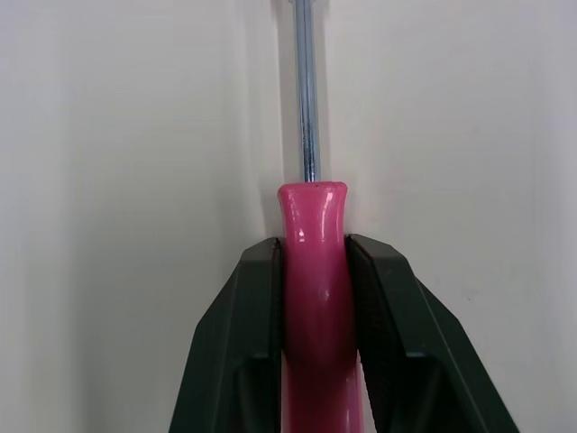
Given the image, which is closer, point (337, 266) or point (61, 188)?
point (337, 266)

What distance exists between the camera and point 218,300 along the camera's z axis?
6.9cm

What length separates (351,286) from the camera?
0.283 feet

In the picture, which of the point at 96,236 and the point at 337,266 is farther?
the point at 96,236

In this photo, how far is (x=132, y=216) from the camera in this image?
0.347ft

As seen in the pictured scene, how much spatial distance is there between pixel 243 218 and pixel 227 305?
0.040 m

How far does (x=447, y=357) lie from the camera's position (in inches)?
2.31

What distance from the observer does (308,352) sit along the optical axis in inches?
3.17

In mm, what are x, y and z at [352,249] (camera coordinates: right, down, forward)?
(15, 7, 86)

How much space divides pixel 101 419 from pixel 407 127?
0.123 m

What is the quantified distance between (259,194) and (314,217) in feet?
0.078

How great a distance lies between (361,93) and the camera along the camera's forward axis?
104 mm

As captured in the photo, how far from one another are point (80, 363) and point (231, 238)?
0.059 metres

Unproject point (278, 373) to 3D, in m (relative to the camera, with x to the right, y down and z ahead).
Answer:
(-0.002, 0.028, 0.065)

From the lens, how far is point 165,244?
104 millimetres

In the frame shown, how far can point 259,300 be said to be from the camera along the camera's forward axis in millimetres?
67

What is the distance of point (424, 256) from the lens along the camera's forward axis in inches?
4.03

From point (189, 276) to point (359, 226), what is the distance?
51mm

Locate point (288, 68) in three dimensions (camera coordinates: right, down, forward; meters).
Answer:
(0.000, -0.044, 0.105)

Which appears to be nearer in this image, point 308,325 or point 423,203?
point 308,325

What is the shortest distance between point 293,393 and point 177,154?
0.073 meters
